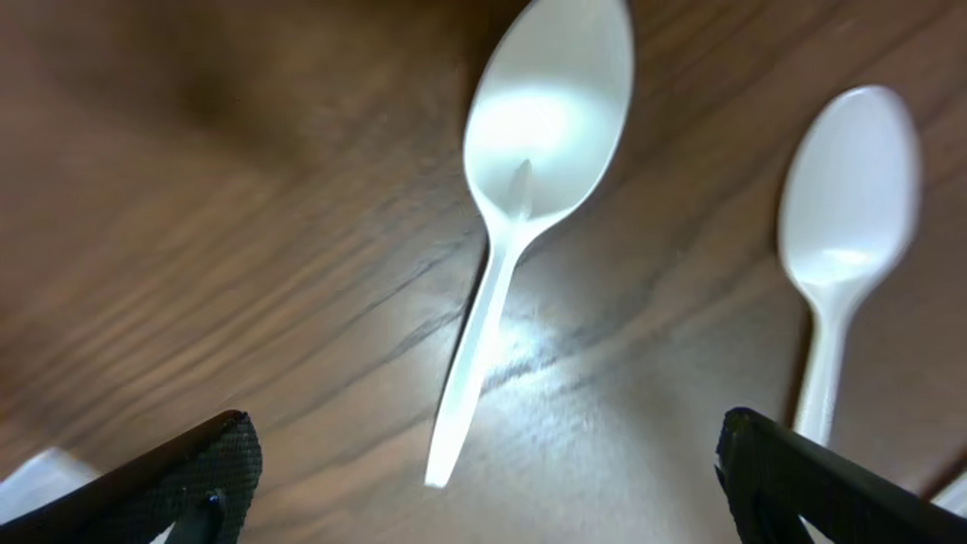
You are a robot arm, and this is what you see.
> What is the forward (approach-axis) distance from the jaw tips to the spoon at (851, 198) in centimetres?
6.3 cm.
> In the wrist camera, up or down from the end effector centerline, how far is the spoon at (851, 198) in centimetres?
Up: 3.2 cm.
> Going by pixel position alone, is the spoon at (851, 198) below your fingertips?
No.
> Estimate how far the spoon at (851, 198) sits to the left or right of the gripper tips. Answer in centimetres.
Right: 10.6 cm.
